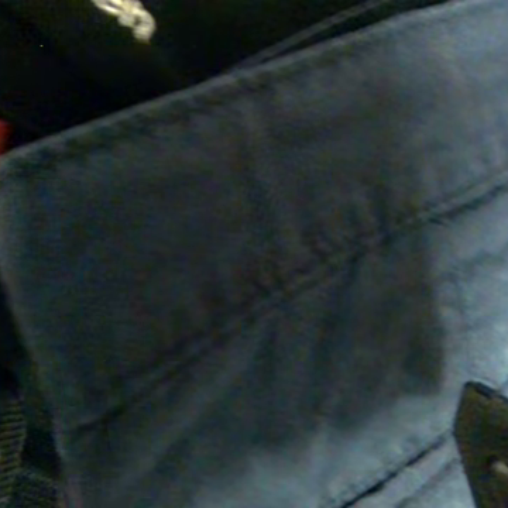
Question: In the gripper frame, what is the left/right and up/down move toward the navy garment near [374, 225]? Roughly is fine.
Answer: Right: 3 centimetres, up: 3 centimetres.

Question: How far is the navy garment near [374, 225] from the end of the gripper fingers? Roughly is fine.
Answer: Around 5 centimetres.

